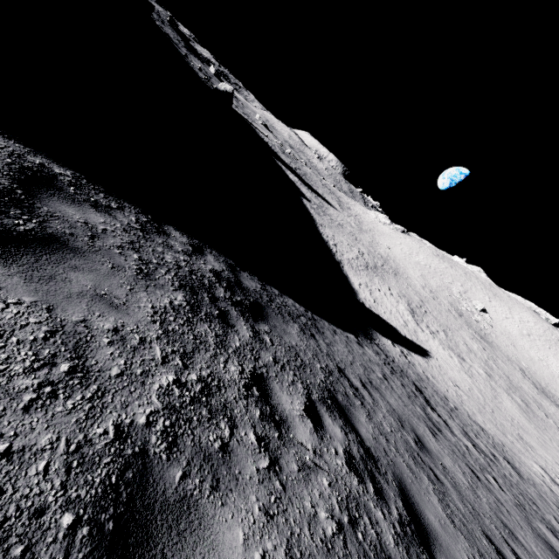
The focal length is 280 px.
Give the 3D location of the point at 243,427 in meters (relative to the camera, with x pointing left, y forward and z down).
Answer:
(0.38, 2.91, 1.54)

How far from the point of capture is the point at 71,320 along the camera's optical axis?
2375 mm

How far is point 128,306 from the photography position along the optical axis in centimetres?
307

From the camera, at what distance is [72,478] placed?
1576mm

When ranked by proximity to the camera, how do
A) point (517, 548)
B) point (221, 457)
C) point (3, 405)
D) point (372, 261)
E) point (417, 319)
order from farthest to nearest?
point (372, 261) > point (417, 319) > point (517, 548) > point (221, 457) > point (3, 405)

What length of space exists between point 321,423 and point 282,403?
2.64 ft

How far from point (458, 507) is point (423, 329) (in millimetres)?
30660

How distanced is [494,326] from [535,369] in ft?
30.0

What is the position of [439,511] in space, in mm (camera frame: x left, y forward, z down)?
(-2695, 4699, 3899)

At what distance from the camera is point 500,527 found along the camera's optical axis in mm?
6383

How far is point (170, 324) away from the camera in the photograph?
338cm

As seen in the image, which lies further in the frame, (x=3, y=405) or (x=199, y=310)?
(x=199, y=310)

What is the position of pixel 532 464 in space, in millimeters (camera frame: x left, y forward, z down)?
(-15493, 17125, 11319)

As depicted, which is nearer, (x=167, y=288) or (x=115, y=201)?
(x=167, y=288)

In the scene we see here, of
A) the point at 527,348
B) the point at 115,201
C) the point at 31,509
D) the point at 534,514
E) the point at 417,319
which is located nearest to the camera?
the point at 31,509

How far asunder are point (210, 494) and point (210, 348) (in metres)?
1.74

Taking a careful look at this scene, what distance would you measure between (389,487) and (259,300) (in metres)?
4.29

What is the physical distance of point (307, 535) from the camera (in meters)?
2.41

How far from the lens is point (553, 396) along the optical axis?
134ft

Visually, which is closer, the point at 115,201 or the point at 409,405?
the point at 115,201

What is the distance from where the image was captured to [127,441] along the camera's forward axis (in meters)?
1.95

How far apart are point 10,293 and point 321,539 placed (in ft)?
10.9

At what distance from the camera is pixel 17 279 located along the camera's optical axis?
230 cm
